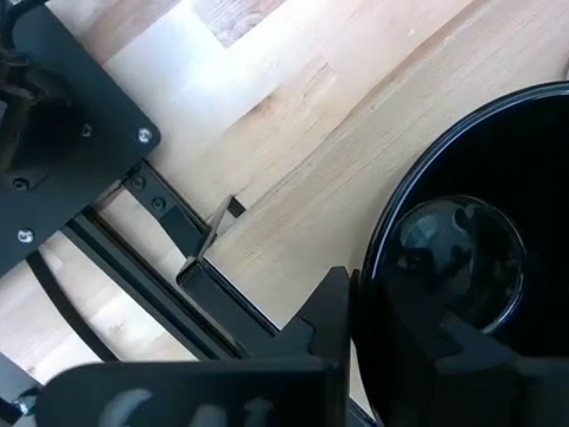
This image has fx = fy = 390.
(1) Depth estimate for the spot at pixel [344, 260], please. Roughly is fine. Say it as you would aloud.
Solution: Seven inches.
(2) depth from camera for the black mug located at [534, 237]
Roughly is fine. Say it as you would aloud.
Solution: Six inches.
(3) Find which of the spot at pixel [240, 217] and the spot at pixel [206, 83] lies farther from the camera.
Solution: The spot at pixel [206, 83].
